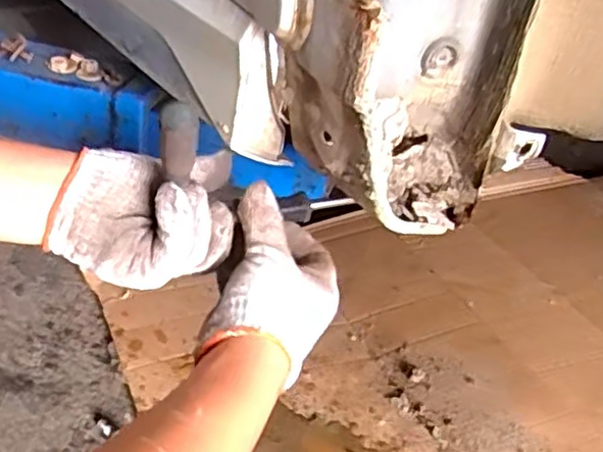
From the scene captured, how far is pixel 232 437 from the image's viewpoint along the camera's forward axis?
1.136 feet

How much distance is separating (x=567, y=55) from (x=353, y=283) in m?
0.515

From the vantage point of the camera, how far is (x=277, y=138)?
1.550 ft

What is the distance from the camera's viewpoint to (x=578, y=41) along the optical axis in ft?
1.567

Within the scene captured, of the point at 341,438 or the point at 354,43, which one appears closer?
the point at 354,43

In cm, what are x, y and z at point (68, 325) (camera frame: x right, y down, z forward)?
(-30.5, 13.1, 83.2)

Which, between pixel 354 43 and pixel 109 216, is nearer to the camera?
pixel 354 43

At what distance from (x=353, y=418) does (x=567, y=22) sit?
46.5cm

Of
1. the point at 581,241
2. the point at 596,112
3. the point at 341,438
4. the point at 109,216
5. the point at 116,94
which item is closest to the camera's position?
the point at 109,216

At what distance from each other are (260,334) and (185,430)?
0.078 meters

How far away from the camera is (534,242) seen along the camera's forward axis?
42.25 inches

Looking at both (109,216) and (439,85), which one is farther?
(439,85)

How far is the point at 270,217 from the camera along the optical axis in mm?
448

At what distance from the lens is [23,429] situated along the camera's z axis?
27.26 inches

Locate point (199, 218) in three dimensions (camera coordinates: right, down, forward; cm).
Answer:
(-6.3, -0.4, 40.0)

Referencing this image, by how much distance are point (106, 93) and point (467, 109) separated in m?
0.348

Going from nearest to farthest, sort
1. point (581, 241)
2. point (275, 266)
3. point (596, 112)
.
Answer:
1. point (275, 266)
2. point (596, 112)
3. point (581, 241)

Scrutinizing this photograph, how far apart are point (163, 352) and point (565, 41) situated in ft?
1.794

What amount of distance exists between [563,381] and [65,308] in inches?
24.82

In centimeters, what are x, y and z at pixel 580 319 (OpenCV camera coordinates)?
(37.2, 12.8, 94.6)

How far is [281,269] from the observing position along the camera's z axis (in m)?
0.431

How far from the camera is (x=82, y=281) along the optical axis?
2.985 ft

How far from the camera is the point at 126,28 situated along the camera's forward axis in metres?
0.562
